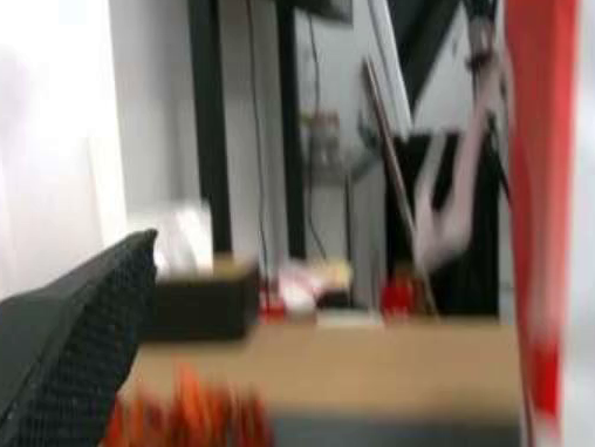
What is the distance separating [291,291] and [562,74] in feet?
3.769

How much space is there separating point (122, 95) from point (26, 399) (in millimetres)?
855

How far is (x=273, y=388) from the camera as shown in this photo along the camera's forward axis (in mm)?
643

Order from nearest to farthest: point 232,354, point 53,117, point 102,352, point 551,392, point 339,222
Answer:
point 102,352 → point 551,392 → point 232,354 → point 53,117 → point 339,222

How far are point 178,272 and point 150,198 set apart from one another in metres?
0.216

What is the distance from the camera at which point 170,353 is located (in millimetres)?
763

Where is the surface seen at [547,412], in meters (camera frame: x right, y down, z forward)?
(0.097, 0.055, 0.213)

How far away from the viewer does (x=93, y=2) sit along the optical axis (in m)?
0.854

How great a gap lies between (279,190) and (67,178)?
65.0 centimetres

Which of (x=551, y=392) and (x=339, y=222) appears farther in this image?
(x=339, y=222)

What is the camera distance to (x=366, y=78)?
274.7 centimetres

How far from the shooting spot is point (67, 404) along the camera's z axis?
0.086 meters

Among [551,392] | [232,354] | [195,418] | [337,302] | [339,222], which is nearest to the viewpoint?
[551,392]

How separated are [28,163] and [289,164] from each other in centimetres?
70.8

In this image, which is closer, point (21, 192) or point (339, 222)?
point (21, 192)

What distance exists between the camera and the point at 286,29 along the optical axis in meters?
1.406

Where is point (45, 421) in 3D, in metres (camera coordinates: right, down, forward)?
(-0.034, 0.020, 0.080)

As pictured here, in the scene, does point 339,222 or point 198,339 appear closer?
point 198,339

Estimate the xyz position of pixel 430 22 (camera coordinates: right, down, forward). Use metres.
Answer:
(0.330, -0.371, 1.381)

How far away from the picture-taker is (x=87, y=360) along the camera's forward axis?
0.303ft

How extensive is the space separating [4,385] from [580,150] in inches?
7.37

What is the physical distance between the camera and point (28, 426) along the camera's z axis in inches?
2.99

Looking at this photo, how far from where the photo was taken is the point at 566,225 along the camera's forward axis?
0.201 m
